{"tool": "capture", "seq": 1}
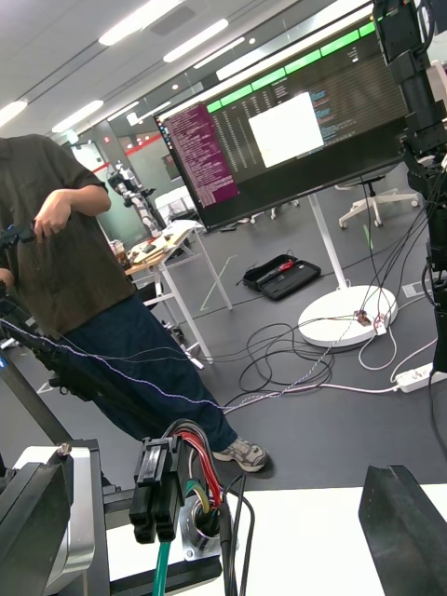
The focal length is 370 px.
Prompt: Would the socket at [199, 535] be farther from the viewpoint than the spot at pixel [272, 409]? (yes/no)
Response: no

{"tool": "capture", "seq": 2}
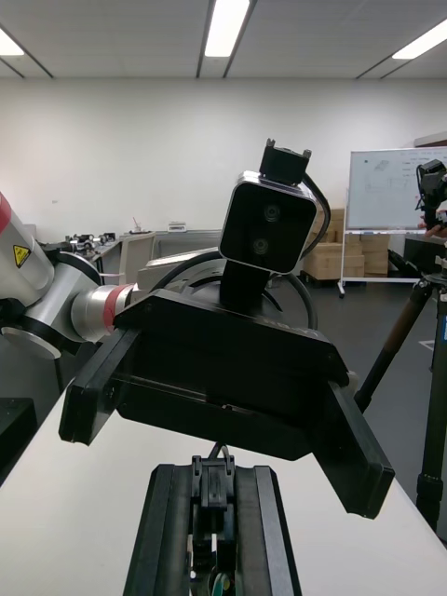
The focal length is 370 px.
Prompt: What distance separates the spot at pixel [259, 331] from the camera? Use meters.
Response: 0.17 m

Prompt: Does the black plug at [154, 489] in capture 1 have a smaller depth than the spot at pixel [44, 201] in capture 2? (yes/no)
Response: yes

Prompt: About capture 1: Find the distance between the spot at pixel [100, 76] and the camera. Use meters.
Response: 4.11 m

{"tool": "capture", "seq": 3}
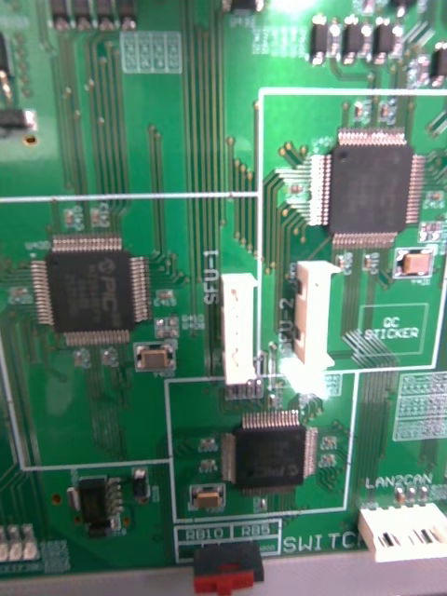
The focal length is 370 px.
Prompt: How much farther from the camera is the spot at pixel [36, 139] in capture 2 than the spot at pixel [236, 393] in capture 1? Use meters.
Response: 2.94 m

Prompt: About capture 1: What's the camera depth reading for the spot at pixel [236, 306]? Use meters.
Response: 2.52 m

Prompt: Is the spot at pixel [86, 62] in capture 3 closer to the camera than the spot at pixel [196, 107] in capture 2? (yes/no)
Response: yes

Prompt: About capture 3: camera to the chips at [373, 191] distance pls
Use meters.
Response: 0.04 m

